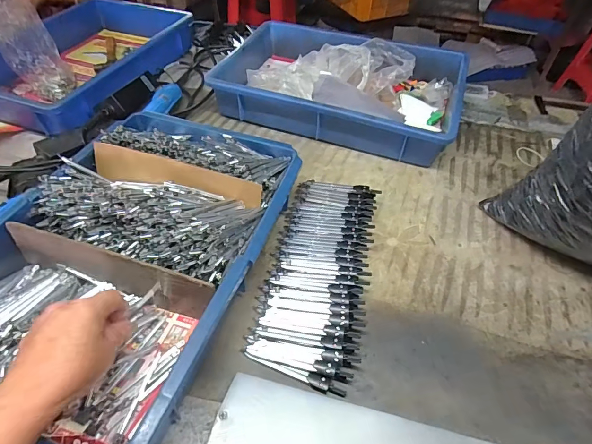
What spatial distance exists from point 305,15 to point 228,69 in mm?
1744

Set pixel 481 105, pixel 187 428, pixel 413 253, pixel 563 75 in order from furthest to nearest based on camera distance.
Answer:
pixel 563 75, pixel 481 105, pixel 413 253, pixel 187 428

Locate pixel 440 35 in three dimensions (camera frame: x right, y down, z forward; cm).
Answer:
(80.1, -103.4, 205.9)

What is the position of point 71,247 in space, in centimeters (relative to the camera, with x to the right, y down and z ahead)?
(-24.2, 2.7, 40.1)

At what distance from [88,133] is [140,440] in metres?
0.469

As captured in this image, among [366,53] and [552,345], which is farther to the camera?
[366,53]

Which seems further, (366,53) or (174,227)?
(366,53)

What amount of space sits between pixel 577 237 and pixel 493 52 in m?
1.916

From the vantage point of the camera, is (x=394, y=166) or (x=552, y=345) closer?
(x=552, y=345)

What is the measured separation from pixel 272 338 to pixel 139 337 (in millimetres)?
145

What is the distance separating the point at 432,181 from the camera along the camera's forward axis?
60.2 cm

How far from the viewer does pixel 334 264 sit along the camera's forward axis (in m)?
0.468

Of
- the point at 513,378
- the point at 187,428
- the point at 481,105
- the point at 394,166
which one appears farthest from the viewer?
the point at 481,105

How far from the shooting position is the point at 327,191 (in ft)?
1.817

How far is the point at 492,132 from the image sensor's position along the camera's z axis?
687 mm

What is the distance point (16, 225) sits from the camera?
40.3cm

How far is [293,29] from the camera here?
0.797 meters

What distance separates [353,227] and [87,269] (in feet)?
1.088

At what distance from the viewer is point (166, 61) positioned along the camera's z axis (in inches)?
30.36

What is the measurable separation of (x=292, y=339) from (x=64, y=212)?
30.3 centimetres

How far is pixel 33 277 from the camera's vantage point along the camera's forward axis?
0.435m

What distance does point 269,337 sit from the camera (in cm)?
40.6

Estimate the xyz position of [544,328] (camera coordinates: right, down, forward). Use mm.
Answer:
(289, 124, 432)
